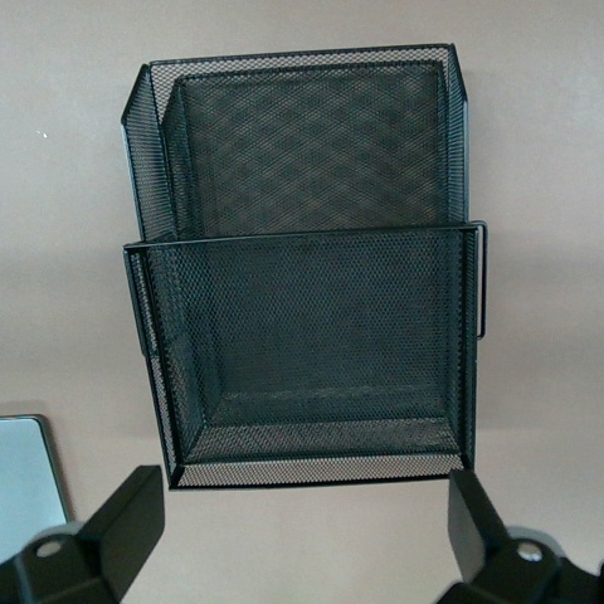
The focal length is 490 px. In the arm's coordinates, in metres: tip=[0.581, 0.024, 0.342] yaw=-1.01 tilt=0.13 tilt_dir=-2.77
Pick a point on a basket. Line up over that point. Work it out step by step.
Basket: at (310, 355)
Spot straight below the gripper: (336, 283)
Offset right in the picture ≈ -0.029 m
Offset up in the picture ≈ -0.078 m
Picture right, in the arm's axes = (cos(yaw), sin(yaw)) = (cos(-1.01), sin(-1.01)) = (0.532, -0.847)
Picture up, in the arm's axes = (-sin(yaw), cos(yaw)) = (0.847, 0.532)
Move = offset right * picture right + offset up * picture up = -0.029 * (0.532, -0.847) + (-0.078) * (0.847, 0.532) = (-0.081, -0.017) m
Goal = tip + move = (0.581, 0.024) + (-0.081, -0.017) = (0.500, 0.007) m
Distance to move = sqrt((-0.081)^2 + (-0.017)^2) = 0.083 m
Lined up before moving (within 0.02 m)? 0.083 >= 0.02, so no
